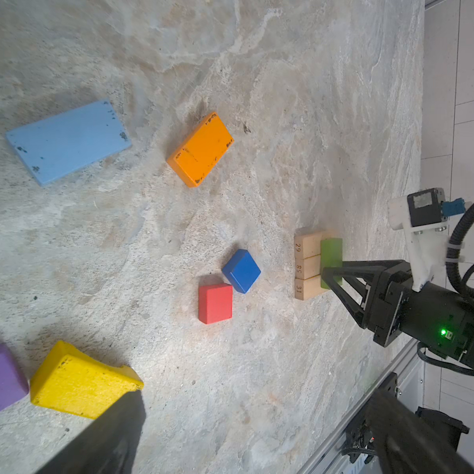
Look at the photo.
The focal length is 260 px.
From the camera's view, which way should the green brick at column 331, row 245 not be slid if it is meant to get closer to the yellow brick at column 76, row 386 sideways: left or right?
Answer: right
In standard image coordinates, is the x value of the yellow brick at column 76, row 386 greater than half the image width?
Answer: no
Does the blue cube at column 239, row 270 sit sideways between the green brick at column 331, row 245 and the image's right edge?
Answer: no
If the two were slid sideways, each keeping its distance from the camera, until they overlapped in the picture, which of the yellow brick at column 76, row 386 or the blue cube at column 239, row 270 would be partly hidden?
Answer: the blue cube
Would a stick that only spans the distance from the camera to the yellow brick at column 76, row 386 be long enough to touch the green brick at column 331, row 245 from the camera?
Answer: no
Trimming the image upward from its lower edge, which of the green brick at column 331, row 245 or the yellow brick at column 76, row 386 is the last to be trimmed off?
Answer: the green brick
